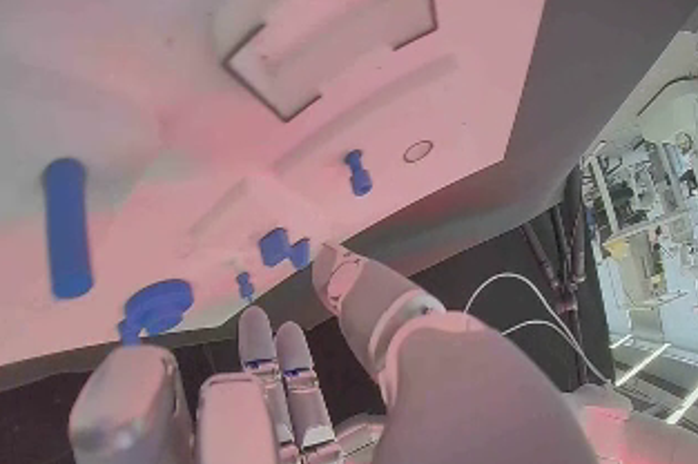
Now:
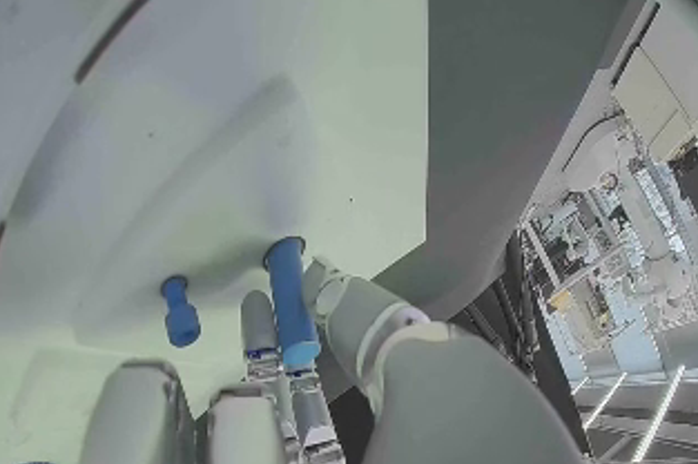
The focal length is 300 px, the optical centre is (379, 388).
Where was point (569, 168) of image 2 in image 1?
[645, 114]
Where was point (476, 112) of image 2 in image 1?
[554, 82]
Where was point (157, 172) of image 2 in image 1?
[374, 90]
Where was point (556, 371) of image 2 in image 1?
[598, 315]
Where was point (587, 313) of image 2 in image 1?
[641, 269]
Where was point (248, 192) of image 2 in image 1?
[412, 111]
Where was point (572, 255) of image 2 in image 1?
[635, 204]
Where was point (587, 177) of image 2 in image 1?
[663, 129]
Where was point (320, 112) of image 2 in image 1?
[462, 75]
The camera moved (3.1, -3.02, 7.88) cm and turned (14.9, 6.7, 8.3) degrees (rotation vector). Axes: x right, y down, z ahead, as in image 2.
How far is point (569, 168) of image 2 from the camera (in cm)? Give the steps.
Match in image 1: (645, 114)
Lens distortion: too large to triangulate
Depth ~ 204.4 cm
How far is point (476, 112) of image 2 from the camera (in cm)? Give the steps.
Match in image 1: (554, 82)
Lens distortion: too large to triangulate
Depth ~ 12.4 cm
